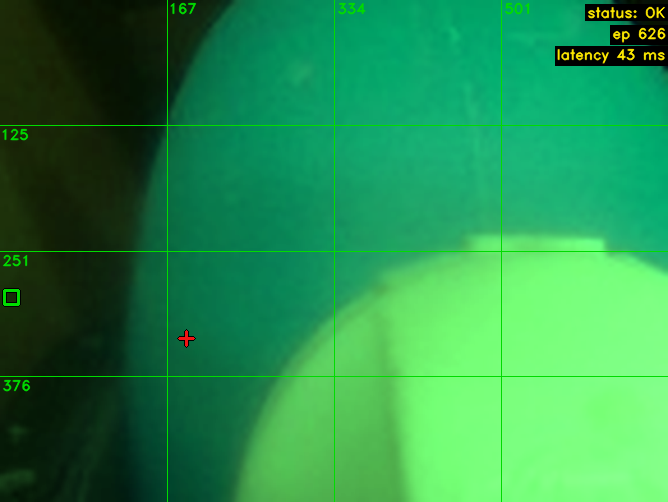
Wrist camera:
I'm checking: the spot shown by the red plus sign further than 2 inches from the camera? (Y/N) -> Y.
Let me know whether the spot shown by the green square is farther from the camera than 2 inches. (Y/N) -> Y.
